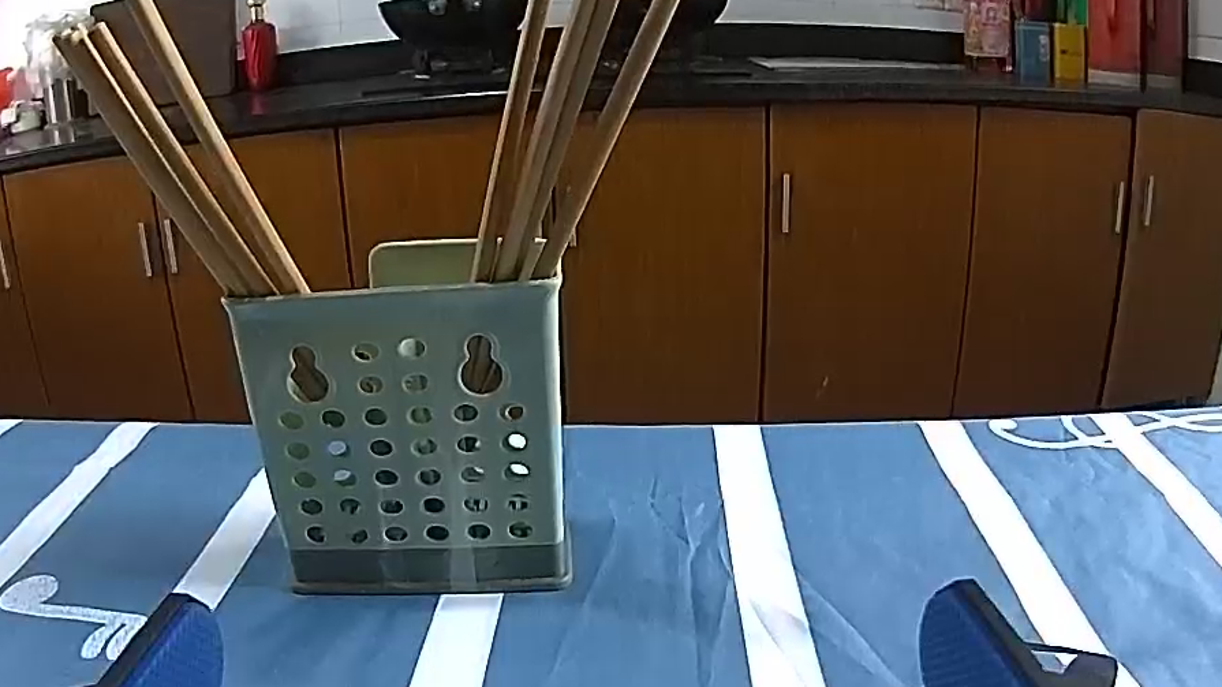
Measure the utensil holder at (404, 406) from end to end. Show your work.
Physical size: about 15.5 cm
Opposite edges: (390, 243), (406, 591)
Apparent size = sqrt((406 - 390)^2 + (591 - 243)^2) = 348 px
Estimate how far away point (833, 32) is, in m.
1.868
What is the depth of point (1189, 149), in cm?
140.0
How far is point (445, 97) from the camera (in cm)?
138.8
